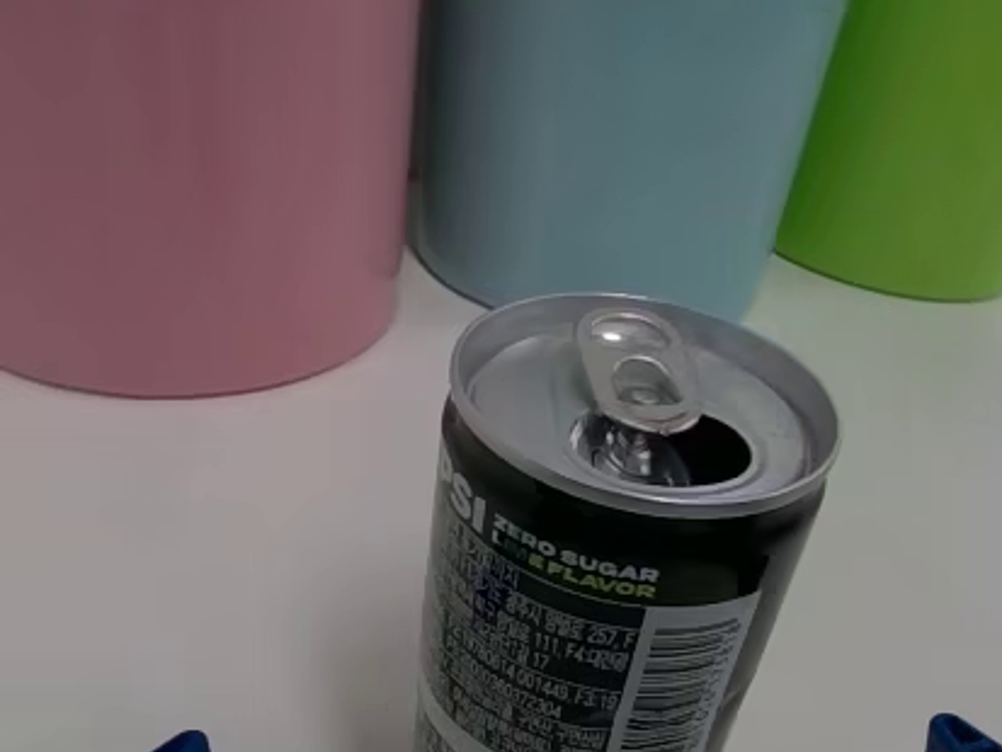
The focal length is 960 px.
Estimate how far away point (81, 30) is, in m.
0.23
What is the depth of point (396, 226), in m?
0.32
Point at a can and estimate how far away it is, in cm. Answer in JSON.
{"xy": [612, 534], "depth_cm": 10.9}
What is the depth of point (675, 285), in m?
0.35
